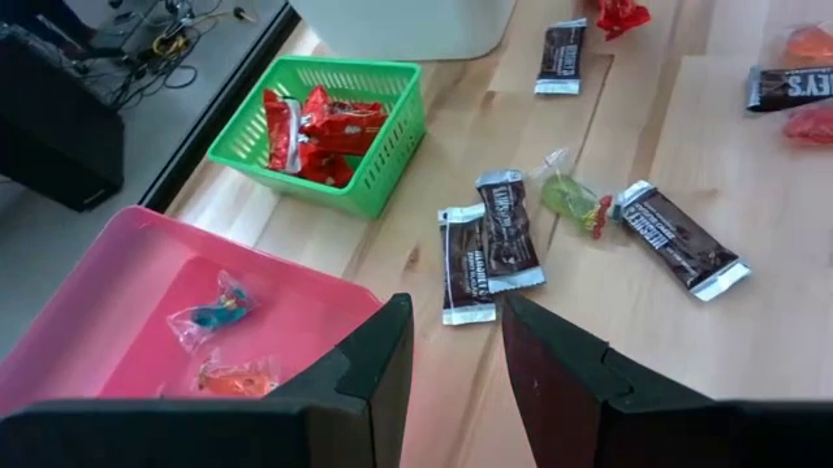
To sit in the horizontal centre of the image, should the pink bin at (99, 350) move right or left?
right
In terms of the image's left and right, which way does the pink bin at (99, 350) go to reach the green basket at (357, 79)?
right
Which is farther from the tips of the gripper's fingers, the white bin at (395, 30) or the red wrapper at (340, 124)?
white bin
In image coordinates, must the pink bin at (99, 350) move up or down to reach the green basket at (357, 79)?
up
